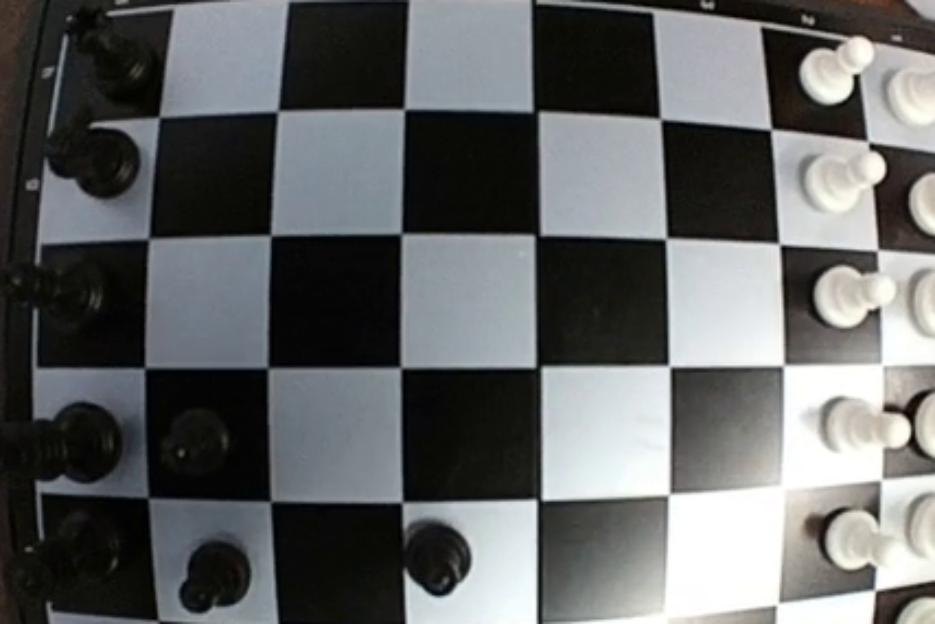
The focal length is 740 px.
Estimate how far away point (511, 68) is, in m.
0.176
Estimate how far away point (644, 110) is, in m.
0.179
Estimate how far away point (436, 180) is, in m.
0.173
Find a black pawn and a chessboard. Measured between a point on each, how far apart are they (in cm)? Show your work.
Black pawn: pixel (436, 550), depth ≈ 16.5 cm
Chessboard: pixel (452, 248), depth ≈ 17.3 cm
Offset in the image plane ≈ 7.0 cm
Depth offset = 17.3 - 16.5 = 0.8 cm
Distance = √(offset in the image plane² + depth offset²) = √(7.0² + 0.8²) = 7.0 cm
